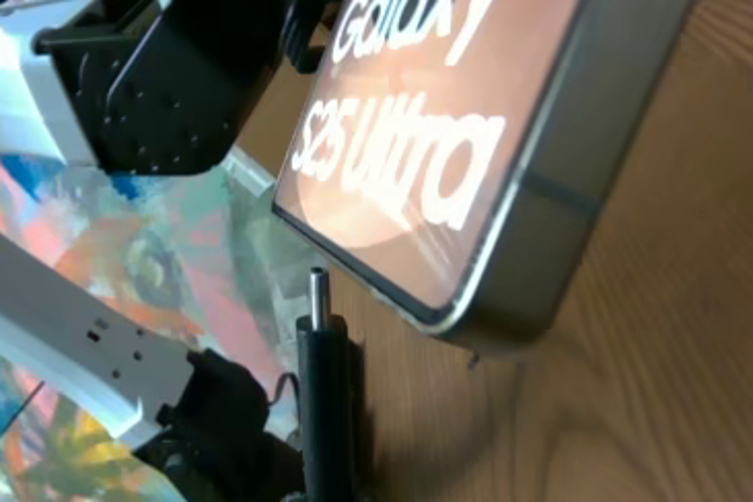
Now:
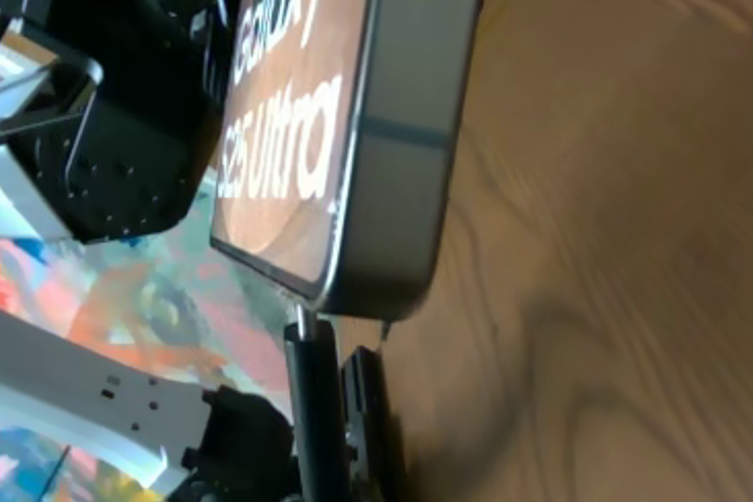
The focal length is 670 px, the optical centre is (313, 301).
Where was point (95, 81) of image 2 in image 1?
[161, 6]
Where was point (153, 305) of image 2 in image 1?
[140, 262]
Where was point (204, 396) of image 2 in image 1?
[189, 356]
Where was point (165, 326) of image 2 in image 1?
[148, 285]
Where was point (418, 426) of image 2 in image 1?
[392, 423]
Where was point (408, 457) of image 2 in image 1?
[378, 452]
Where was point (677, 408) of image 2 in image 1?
[661, 443]
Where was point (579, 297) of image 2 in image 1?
[576, 321]
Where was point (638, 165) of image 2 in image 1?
[656, 203]
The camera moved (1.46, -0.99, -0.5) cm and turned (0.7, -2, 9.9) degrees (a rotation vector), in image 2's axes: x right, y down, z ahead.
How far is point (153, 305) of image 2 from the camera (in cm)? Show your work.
Match in image 1: (140, 262)
Lens distortion: small
With the camera's turn undone = (140, 262) rotated by (-0.7, 2, -9.9) degrees = (161, 299)
Shift in x = 161 - 153 = 8 px, too small to triangulate
Depth by eye ≈ 108.5 cm
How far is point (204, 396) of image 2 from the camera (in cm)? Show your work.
Match in image 1: (189, 356)
Lens distortion: small
With the camera's turn undone = (189, 356) rotated by (-0.7, 2, -9.9) degrees = (225, 382)
Shift in x = 225 - 204 = 21 px
Pixels from centre = 225 - 313 = -88 px
Depth = (focal length · move right - pixels from centre · move ahead) / shift = (670 · 1.46 - (-88) · (-0.5)) / 21 = (978.2 - 44) / 21 = 934.2 / 21 = 44.5 cm
